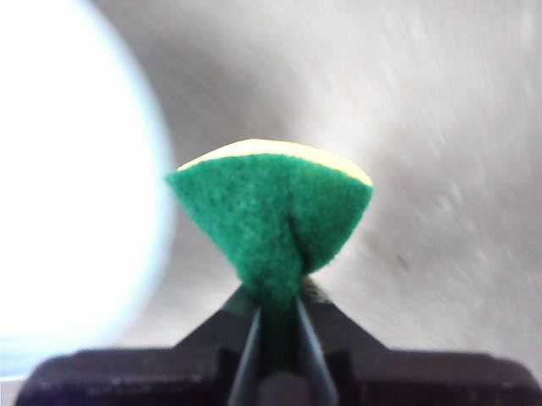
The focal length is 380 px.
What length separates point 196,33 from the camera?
0.290m

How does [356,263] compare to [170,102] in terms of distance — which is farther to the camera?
[170,102]

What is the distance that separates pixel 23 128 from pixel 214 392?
0.306m

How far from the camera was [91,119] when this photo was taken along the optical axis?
0.288m

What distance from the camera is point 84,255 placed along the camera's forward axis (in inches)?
10.63

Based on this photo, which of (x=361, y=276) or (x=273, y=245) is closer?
(x=273, y=245)

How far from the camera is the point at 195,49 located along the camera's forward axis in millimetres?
288

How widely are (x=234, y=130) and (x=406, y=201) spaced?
12.9 cm

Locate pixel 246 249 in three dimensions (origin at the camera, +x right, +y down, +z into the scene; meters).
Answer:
(-0.009, 0.013, 0.103)

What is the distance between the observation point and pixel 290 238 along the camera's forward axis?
0.345 feet

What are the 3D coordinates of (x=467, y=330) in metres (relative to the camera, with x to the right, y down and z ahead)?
(0.114, 0.077, 0.231)

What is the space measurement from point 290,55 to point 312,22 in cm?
3.0

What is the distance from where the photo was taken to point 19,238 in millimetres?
276

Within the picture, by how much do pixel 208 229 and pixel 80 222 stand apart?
0.207 m

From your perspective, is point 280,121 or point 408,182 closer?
point 408,182

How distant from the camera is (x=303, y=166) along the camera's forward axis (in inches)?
4.16

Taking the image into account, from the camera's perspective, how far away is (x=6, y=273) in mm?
273

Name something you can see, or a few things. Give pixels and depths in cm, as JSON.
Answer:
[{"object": "cloth", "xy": [273, 211], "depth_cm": 10.3}, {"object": "plate", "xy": [68, 185], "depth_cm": 28.3}]
